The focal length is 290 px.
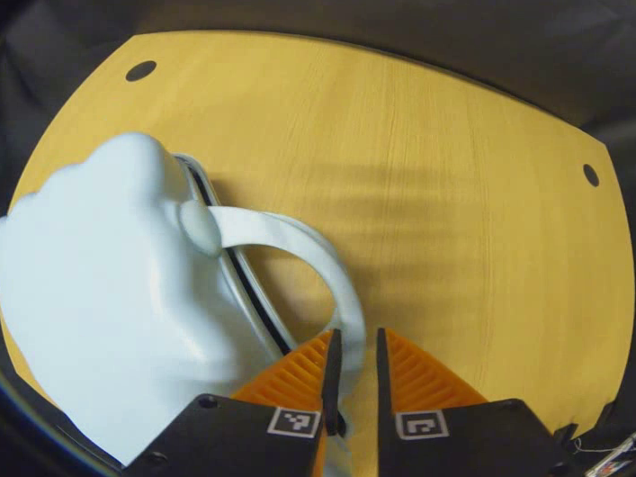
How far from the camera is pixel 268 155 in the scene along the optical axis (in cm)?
33.5

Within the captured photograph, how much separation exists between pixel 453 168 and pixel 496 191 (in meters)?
0.08

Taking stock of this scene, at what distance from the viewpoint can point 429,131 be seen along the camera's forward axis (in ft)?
1.20

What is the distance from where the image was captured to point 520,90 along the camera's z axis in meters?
0.36

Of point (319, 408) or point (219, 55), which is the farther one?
point (219, 55)

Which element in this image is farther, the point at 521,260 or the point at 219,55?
the point at 219,55

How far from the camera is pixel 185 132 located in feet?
1.10

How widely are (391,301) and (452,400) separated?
223 millimetres

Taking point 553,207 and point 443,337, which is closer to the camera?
point 443,337

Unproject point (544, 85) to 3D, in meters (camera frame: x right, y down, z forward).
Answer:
(0.386, -0.307, 0.317)

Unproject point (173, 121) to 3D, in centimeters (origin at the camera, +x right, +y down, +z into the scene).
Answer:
(-21.2, -17.8, 33.9)

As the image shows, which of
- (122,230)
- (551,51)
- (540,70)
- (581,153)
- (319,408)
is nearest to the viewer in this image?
(319,408)

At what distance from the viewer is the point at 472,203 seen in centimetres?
34.0

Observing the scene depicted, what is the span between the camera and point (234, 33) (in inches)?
15.56

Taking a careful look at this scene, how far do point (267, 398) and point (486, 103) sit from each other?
0.56m

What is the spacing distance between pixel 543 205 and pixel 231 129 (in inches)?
19.13

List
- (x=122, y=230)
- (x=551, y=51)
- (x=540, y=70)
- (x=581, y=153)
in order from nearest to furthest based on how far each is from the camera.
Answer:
(x=122, y=230), (x=551, y=51), (x=540, y=70), (x=581, y=153)

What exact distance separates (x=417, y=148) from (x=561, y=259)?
12.11 inches

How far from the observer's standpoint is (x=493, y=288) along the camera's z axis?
31.2 centimetres

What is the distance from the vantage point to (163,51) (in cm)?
37.8

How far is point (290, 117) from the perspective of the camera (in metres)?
0.35

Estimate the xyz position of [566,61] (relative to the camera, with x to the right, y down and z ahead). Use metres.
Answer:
(0.383, -0.324, 0.241)

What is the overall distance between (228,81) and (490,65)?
424 millimetres
